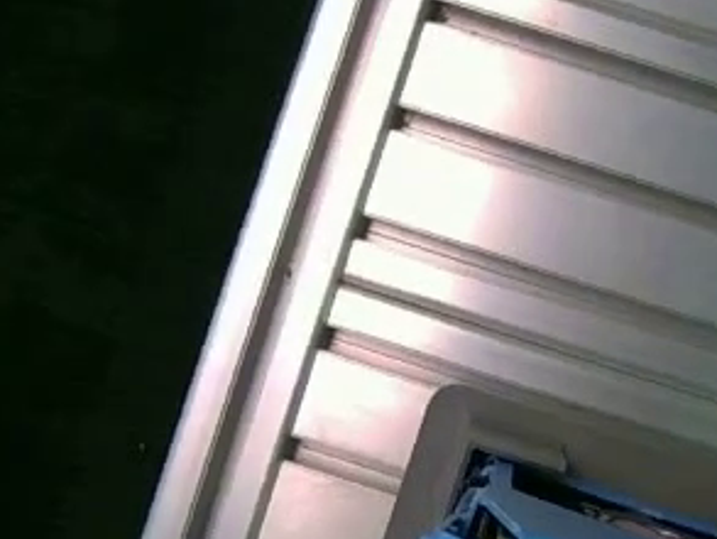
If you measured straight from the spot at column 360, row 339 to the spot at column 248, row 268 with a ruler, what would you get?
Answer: Measured point to point, the spot at column 360, row 339 and the spot at column 248, row 268 are 4.6 centimeters apart.
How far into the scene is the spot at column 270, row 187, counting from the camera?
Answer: Relative to the camera, the spot at column 270, row 187 sits at a depth of 34.5 centimeters.
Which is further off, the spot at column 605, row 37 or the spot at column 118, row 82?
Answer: When the spot at column 605, row 37 and the spot at column 118, row 82 are compared by camera distance, the farther is the spot at column 118, row 82.
